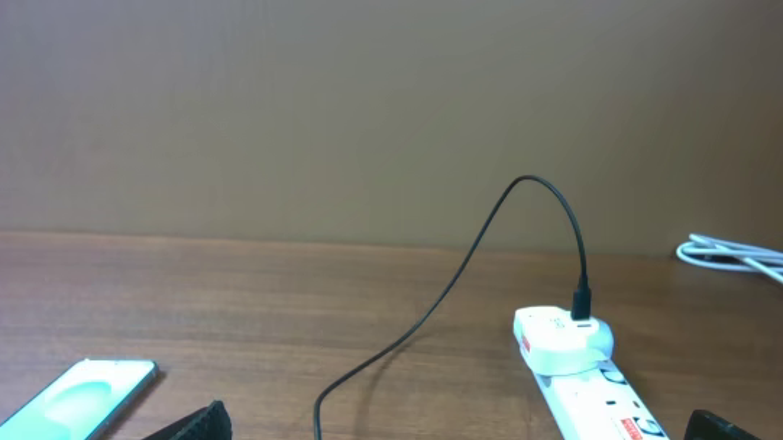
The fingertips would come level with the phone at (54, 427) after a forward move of 17 centimeters.
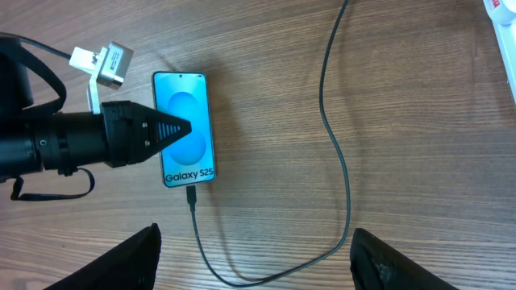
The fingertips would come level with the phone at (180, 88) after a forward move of 26 centimeters.
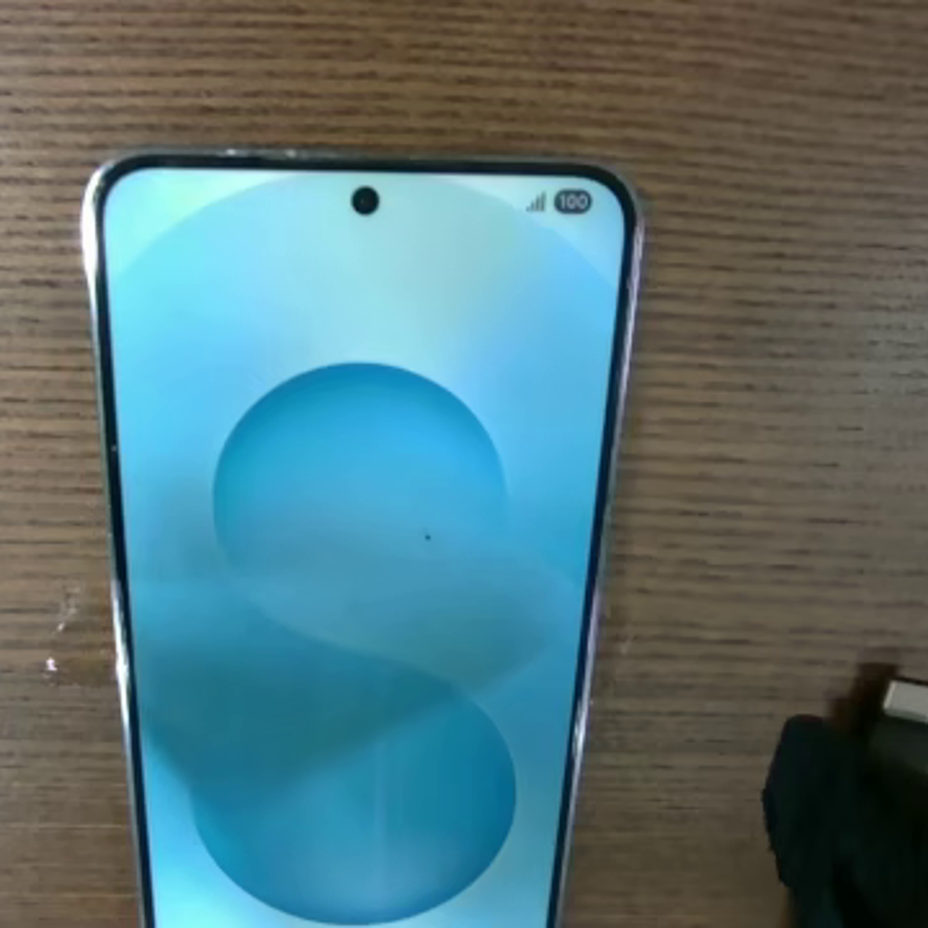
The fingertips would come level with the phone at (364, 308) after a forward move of 4 centimeters.
